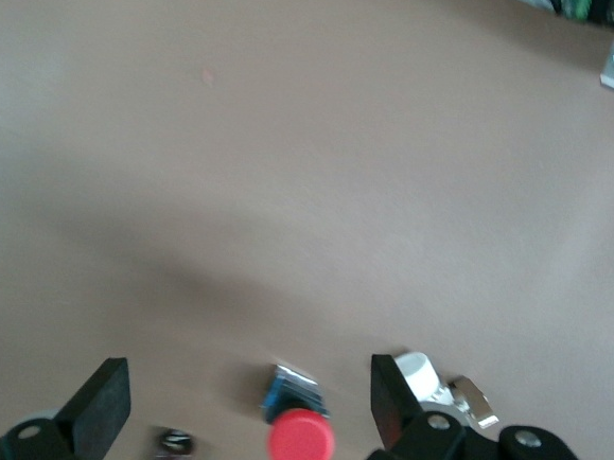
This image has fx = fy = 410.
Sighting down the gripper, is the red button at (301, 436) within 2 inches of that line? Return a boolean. false
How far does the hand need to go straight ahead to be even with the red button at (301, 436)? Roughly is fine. 8 centimeters
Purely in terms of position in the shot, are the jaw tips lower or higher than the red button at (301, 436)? higher
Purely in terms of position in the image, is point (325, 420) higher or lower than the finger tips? lower
